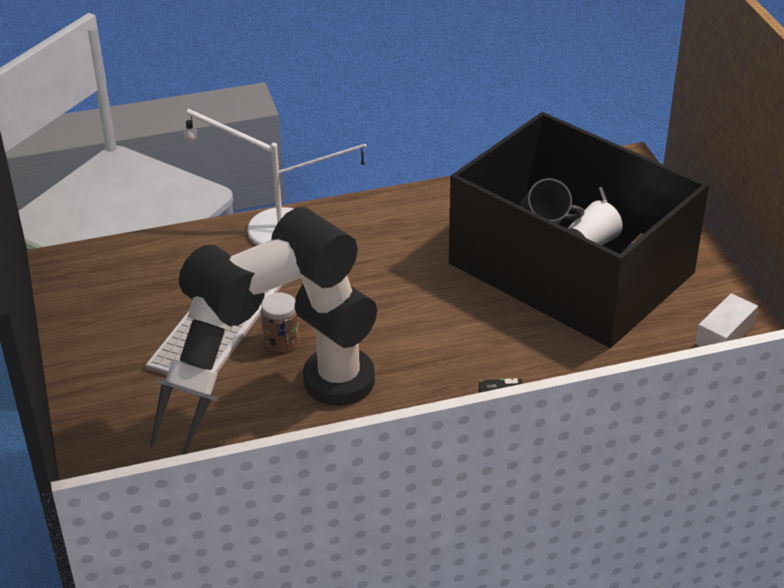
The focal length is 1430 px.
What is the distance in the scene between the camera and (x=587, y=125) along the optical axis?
4.637m

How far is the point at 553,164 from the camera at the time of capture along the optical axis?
299.8 centimetres

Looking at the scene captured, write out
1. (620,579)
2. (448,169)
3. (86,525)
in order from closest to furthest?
1. (86,525)
2. (620,579)
3. (448,169)

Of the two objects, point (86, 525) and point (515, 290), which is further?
point (515, 290)

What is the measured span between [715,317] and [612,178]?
37.8cm

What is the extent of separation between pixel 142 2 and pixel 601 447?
337.5 cm

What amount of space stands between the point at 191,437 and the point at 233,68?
2.752 m

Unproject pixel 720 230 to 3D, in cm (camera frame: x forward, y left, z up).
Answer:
(309.5, -71.4, 13.9)

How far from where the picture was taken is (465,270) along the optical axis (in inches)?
114.19

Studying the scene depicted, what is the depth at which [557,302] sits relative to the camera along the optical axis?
275.8 centimetres

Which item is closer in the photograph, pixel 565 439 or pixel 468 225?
pixel 565 439

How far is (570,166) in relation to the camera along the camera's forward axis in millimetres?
2965

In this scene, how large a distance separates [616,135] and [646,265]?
198.1 cm

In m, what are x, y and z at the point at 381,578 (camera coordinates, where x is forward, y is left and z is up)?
(2.552, 0.019, -0.509)

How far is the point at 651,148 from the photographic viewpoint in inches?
178.59

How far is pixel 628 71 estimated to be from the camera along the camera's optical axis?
16.045 ft

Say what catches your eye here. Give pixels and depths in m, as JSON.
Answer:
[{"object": "bulb", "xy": [190, 132], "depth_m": 2.861}, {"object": "mug", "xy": [551, 200], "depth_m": 2.869}]

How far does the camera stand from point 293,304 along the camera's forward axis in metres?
2.679
